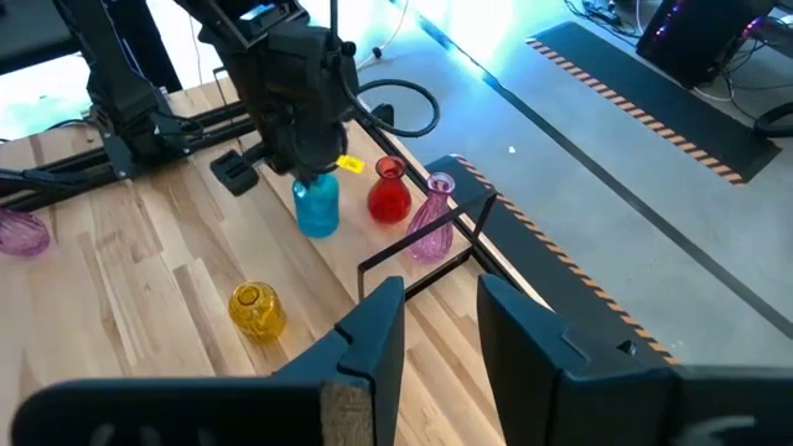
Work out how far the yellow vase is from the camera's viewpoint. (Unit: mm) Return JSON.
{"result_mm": 490}
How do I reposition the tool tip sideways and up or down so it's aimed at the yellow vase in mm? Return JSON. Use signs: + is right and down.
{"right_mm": -192, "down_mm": 223}
